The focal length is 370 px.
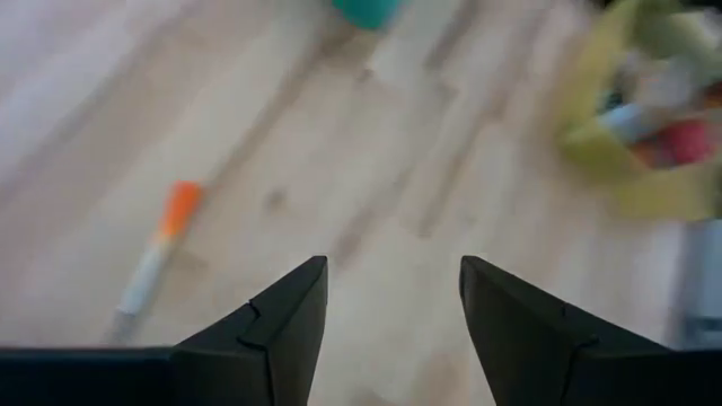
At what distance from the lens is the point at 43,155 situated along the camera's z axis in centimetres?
23.7

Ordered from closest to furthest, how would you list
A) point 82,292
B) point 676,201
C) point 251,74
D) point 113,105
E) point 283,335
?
point 283,335, point 82,292, point 113,105, point 251,74, point 676,201

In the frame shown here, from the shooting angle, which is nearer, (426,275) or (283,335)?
(283,335)

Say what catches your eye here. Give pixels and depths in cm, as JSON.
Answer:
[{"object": "orange-capped pen", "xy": [158, 254], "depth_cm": 24.9}]

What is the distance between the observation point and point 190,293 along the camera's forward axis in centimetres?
25.1

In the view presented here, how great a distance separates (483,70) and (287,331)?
39.5cm

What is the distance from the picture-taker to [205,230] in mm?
263

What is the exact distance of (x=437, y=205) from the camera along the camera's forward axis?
0.337 metres

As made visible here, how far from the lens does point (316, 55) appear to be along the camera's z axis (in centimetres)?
32.4

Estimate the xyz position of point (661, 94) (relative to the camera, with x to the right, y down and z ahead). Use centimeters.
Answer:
(25.3, -9.6, 30.8)

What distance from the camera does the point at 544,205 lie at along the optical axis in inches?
15.08

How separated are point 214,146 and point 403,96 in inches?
6.97

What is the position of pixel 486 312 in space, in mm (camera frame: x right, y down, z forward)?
(30, 26, 89)

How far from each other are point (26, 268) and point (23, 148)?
7.8 cm

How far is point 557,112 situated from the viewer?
1.376ft

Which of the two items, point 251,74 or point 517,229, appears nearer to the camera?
point 251,74

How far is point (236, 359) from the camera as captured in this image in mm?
46

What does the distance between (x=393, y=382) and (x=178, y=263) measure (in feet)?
0.608
